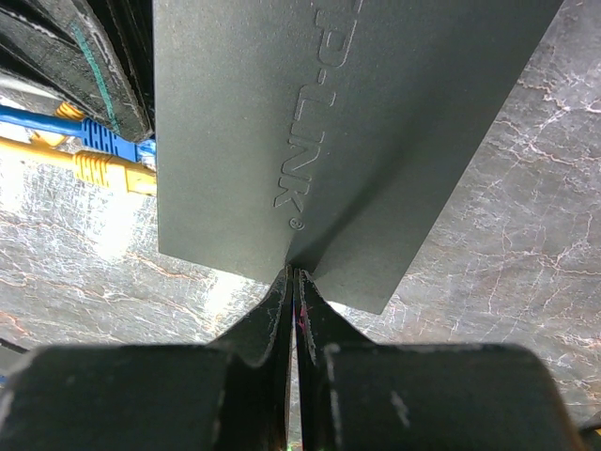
Is the yellow plug @ (114, 174) left or right of the gripper, and by how much? A rough figure will do. Answer: From here, 7 cm to the left.
How far should the hand move laterally to line up with the blue plug @ (117, 146)? A rough figure will do. Answer: 7 cm to the left or so.
Along the approach axis only, how far from the fingertips to the blue plug @ (117, 146)? A rough figure will do. Answer: Estimated 3 cm.
how much further does the gripper need to advance to be level with the yellow plug @ (114, 174)
A rough figure will do. Answer: The yellow plug @ (114, 174): 3 cm.
